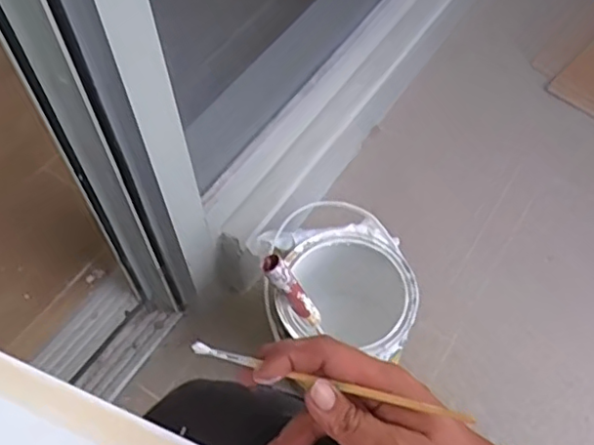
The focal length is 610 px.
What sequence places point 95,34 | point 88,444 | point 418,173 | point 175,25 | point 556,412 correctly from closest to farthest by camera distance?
point 88,444 < point 95,34 < point 556,412 < point 418,173 < point 175,25

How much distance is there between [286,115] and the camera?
2.956ft

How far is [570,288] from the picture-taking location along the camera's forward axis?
0.94 meters

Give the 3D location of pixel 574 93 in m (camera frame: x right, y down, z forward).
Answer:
(0.517, -0.241, 1.133)

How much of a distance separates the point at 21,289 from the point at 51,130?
40.9cm

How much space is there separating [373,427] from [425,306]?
0.59m

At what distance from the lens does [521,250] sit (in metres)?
0.97

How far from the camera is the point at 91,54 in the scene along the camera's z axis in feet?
1.70

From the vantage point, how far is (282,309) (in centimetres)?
70.0

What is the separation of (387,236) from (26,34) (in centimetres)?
46.5

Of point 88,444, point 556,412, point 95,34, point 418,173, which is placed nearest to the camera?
point 88,444

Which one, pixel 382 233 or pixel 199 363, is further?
pixel 199 363

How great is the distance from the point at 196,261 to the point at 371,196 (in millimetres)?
332

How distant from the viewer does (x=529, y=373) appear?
0.87 m

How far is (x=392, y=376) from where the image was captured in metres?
0.35

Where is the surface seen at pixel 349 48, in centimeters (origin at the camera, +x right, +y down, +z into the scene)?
(8.6, -28.5, 99.6)

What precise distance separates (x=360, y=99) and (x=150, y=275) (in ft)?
1.46

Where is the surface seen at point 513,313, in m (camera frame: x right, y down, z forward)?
(0.326, 0.138, 0.918)

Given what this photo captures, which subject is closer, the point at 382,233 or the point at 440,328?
the point at 382,233

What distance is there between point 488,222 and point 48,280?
695 mm

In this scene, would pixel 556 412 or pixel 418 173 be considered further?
pixel 418 173

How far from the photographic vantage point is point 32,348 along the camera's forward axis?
0.83 m

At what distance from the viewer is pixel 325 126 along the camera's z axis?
0.95m
